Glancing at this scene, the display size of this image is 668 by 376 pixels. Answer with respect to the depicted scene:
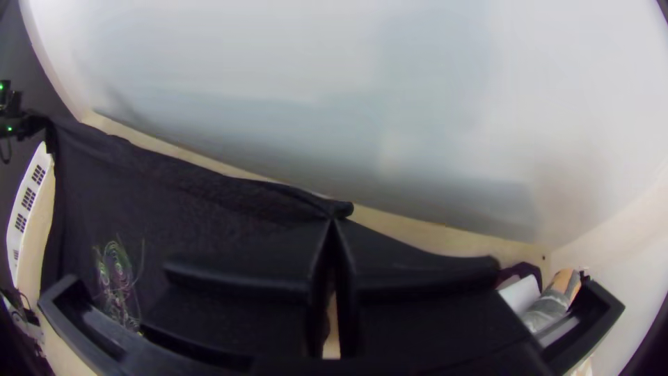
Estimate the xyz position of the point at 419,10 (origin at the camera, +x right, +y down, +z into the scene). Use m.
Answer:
(0.064, -0.113, 0.146)

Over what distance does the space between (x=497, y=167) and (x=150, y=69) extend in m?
0.52

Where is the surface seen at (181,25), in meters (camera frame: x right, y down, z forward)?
(-0.176, -0.153, 0.199)

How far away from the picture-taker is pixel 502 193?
0.29 meters

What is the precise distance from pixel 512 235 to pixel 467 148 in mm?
252

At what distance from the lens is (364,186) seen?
361 millimetres

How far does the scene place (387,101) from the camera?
0.23 metres

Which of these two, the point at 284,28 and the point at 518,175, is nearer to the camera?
the point at 284,28

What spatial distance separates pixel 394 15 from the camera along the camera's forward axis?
0.16 metres

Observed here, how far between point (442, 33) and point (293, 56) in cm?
13.7

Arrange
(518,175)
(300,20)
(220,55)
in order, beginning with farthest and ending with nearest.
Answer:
(518,175), (220,55), (300,20)

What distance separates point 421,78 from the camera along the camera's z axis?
0.644 feet

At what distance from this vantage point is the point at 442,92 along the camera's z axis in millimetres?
201

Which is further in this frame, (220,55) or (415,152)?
(415,152)

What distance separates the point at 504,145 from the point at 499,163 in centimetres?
3.2

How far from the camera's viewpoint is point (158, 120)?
0.39 m

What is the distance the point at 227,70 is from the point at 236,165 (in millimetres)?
175

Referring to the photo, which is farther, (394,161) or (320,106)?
(394,161)

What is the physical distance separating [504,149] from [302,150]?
10.38 inches

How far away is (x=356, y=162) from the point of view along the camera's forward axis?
324mm

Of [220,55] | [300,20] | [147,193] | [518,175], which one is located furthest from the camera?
[147,193]

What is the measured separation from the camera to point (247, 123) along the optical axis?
31.8 cm

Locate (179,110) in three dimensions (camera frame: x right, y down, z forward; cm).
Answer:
(-26.2, -8.3, 33.7)
